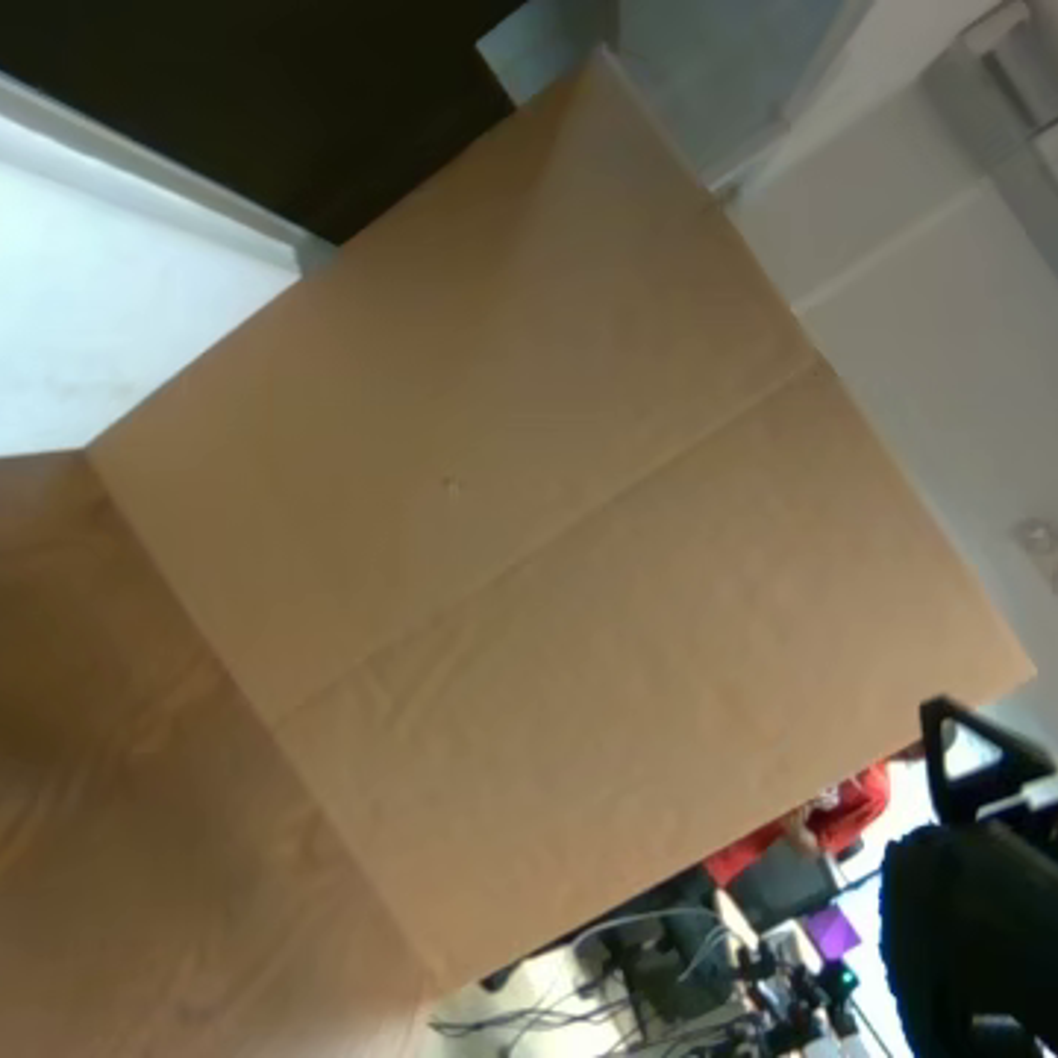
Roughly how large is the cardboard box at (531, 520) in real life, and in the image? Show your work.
Actual size ≈ 81.3 cm
Endpoints: (347, 246), (742, 834)
Size in the image = √((742 - 347)² + (834 - 246)²) = 708 px
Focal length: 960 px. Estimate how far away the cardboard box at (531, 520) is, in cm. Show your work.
Depth = focal length · actual size / size in the image = 960 · 81.3 / 708 = 110.2 cm
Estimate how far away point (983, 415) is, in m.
3.268
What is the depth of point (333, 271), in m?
1.097
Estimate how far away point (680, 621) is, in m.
1.078
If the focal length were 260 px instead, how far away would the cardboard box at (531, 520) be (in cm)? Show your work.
Depth = focal length · actual size / size in the image = 260 · 81.3 / 708 = 29.9 cm
